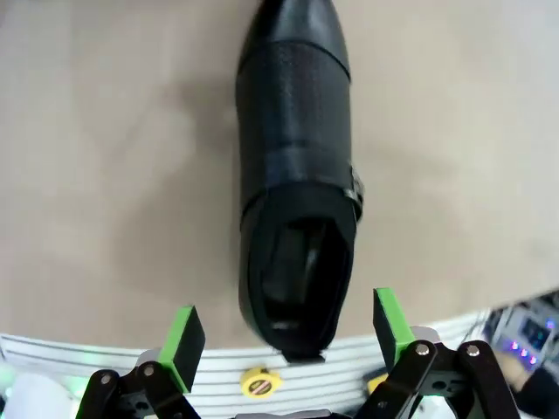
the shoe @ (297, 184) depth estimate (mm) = 165
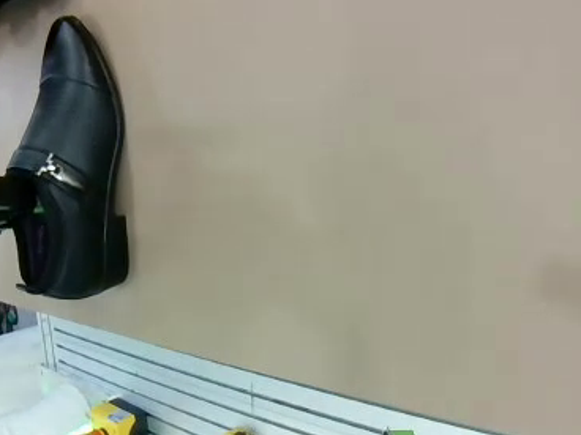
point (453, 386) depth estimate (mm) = 350
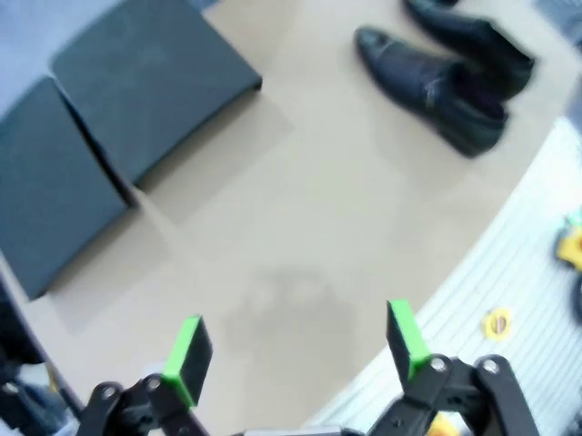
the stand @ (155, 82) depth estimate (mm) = 372
